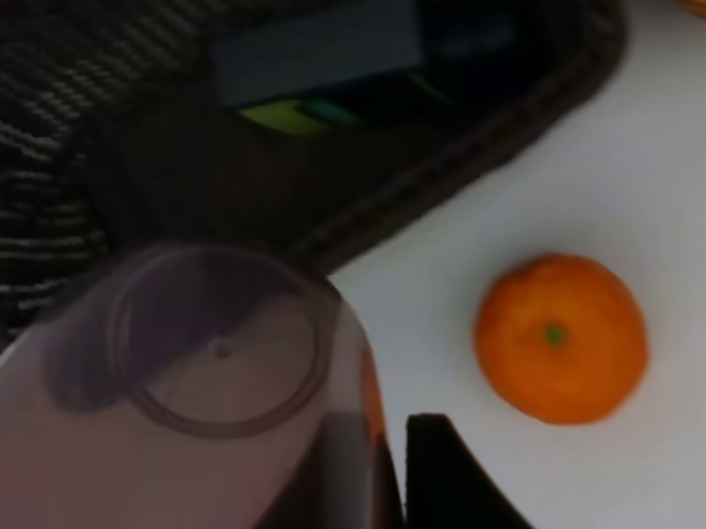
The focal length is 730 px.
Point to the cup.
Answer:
[205,377]

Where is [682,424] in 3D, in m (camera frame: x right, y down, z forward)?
(0.153, 0.074, 0.341)

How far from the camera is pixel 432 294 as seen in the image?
0.375m

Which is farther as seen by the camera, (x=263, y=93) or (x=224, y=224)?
(x=224, y=224)

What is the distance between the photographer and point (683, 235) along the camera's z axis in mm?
348

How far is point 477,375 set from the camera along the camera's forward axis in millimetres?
366

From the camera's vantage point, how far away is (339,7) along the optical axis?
290mm

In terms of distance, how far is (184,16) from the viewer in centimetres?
38.7

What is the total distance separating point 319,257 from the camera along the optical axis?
28.9 cm

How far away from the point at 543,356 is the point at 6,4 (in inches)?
11.97

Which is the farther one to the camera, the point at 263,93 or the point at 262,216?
the point at 262,216

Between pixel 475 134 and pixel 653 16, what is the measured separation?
14.4cm

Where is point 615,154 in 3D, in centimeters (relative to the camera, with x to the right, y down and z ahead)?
(12.9, -5.4, 35.9)

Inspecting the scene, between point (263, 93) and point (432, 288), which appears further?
point (432, 288)

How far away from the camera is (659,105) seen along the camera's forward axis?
355 mm

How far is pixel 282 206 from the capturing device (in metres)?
0.381

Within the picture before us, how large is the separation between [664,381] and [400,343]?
12.7cm

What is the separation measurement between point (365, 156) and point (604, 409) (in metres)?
0.167
